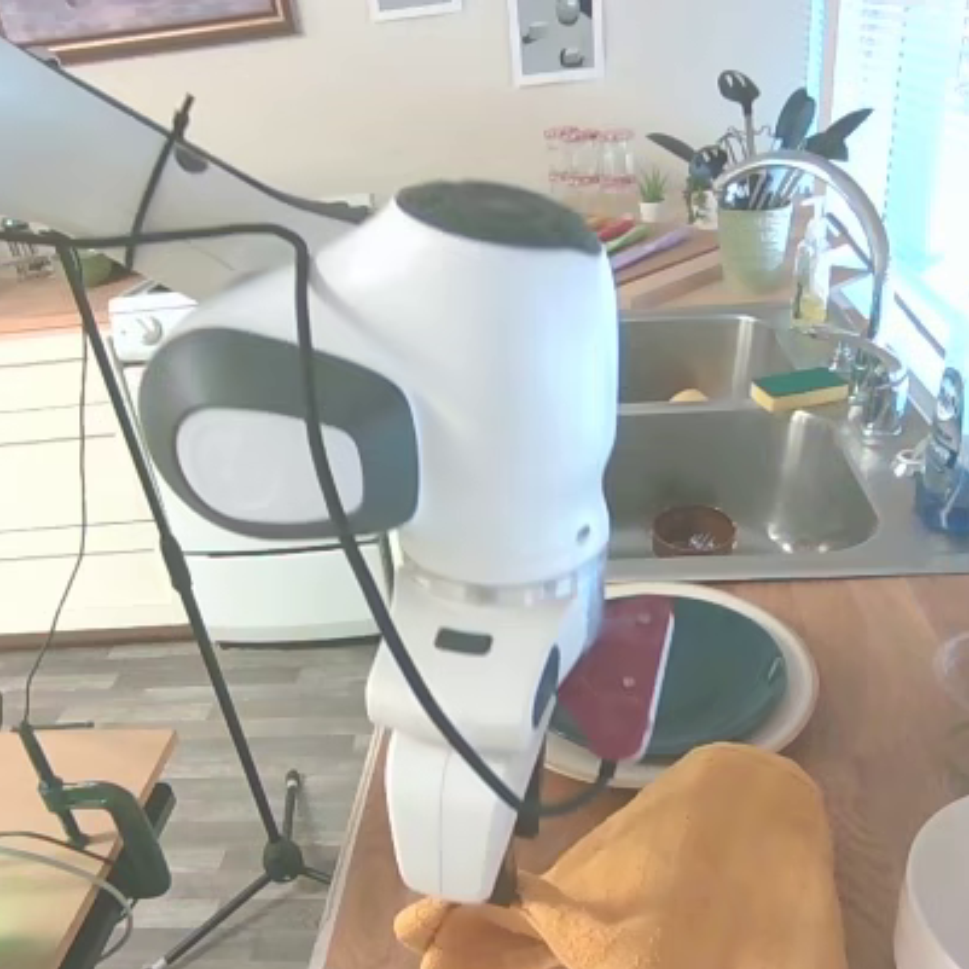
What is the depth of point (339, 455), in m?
0.326
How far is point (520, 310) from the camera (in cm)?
30.4
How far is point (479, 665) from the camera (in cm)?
35.2
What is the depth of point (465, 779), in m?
0.352
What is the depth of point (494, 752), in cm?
35.4
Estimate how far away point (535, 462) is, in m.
0.331
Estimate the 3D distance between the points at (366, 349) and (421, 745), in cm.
14.7
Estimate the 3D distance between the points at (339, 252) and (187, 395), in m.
0.072
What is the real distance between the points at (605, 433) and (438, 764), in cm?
13.8
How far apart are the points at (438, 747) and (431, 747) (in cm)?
0.3
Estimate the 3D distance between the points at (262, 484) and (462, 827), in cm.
14.7
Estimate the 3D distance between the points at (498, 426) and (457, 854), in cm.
16.4
